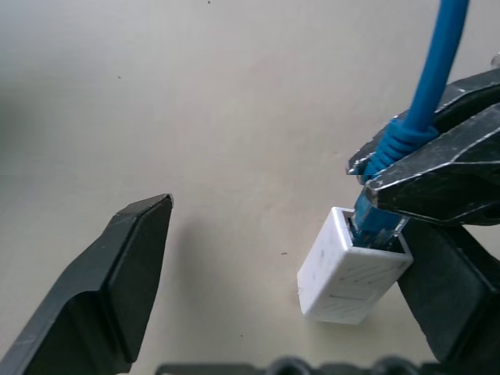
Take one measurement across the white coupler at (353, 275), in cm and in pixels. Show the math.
Actual span: about 2.4 cm
Opposite edges: (309, 252), (385, 292)
Span in the image = sqrt((385 - 309)^2 + (292 - 252)^2) = 86 px
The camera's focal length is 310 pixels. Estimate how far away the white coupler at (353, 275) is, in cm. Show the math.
Distance = focal length * actual span / span in the image = 310 * 2.4 / 86 = 8.7 cm
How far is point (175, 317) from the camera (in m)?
0.093
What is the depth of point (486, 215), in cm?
6.6
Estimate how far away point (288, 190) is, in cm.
12.0
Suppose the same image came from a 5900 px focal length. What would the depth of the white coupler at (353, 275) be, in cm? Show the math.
Distance = focal length * actual span / span in the image = 5900 * 2.4 / 86 = 164.7 cm
